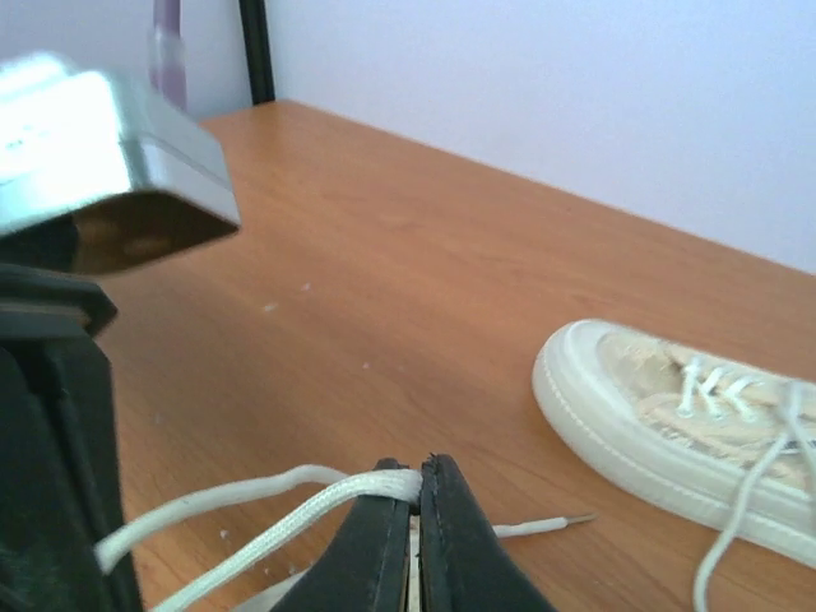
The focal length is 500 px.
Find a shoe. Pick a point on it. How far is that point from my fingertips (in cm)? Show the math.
Where the fingertips would meet: pixel (414, 482), depth: about 9.5 cm
Shoe: pixel (706, 436), depth: about 25.8 cm
Forward = object depth - fingertip depth = 25.8 - 9.5 = 16.3 cm
Right of the fingertips: about 15.5 cm
Down from the fingertips: about 3.5 cm
Straight-line distance = sqrt(forward^2 + right^2 + down^2) = sqrt(16.3^2 + 15.5^2 + 3.5^2) = 22.8 cm
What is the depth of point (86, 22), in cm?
61.7
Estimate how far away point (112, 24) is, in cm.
64.1
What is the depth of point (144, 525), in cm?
11.8
